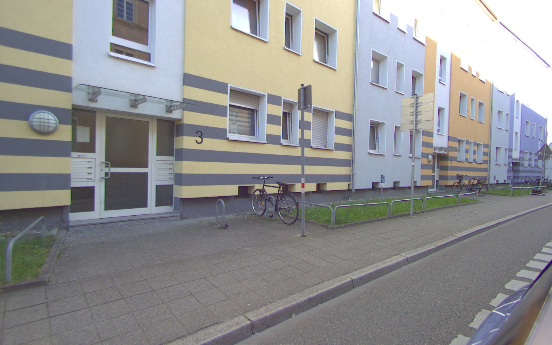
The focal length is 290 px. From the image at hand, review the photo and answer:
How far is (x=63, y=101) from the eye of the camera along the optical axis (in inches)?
199

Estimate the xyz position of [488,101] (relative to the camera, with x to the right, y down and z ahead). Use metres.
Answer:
(15.38, -4.63, 20.30)

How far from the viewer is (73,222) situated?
17.7 feet

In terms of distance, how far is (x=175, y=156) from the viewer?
6.83 metres

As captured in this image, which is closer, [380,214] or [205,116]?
[205,116]

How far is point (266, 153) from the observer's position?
320 inches

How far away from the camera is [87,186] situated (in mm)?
5676

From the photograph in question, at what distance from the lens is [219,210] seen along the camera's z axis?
7398 millimetres

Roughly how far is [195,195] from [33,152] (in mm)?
3043

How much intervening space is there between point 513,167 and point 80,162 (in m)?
29.8

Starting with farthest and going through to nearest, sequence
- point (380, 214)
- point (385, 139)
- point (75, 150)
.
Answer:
point (385, 139)
point (380, 214)
point (75, 150)

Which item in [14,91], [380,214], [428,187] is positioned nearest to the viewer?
[14,91]

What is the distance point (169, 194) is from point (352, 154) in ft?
23.0

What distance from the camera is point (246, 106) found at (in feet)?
26.6

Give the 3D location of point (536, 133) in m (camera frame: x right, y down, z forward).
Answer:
(25.37, -3.28, 27.42)

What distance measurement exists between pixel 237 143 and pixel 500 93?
2367 centimetres

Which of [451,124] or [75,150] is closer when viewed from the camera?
[75,150]

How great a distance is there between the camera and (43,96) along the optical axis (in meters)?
4.85

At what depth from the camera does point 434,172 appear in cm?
1638

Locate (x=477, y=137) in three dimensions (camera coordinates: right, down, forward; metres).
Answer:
(13.72, -2.05, 19.10)

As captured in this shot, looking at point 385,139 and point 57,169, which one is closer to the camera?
point 57,169

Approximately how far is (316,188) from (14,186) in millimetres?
7595

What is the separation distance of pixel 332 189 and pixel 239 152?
441 cm
